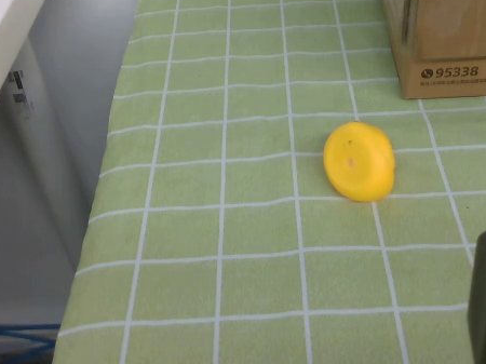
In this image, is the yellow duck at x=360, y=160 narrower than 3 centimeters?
no

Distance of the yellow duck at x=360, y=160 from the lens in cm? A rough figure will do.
37 centimeters

